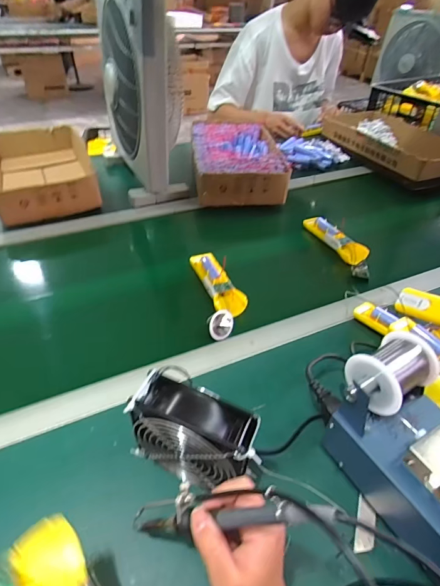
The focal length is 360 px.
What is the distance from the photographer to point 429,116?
1089mm

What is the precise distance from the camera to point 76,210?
792mm

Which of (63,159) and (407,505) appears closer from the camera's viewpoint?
(407,505)

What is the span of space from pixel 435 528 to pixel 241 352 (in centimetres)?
29.6

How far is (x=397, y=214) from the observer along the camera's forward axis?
3.721 ft

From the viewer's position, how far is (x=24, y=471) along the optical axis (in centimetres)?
40.5

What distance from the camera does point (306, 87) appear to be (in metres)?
1.259

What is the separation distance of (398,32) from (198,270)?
1.643 m

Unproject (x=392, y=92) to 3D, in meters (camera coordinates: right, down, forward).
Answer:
(0.571, -0.663, 1.193)

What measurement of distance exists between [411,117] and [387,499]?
1177mm

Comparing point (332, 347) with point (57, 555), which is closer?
point (57, 555)

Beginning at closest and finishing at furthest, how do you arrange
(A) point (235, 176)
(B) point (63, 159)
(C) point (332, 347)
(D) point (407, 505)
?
(D) point (407, 505)
(C) point (332, 347)
(A) point (235, 176)
(B) point (63, 159)

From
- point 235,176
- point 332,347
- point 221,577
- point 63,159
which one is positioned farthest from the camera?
point 63,159

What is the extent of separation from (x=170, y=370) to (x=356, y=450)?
0.695 feet

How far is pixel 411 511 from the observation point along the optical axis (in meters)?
0.331

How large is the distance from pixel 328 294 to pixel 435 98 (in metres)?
0.888

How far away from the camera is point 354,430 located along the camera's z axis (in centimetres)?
37.4

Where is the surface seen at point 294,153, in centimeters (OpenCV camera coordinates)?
(20.9, -39.5, 101.5)

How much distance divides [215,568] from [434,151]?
1.153m

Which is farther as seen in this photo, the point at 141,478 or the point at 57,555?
the point at 141,478

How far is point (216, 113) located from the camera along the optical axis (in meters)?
1.261

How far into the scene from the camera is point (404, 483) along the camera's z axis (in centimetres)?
33.9

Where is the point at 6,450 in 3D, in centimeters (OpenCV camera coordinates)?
(-24.8, 18.3, 41.9)
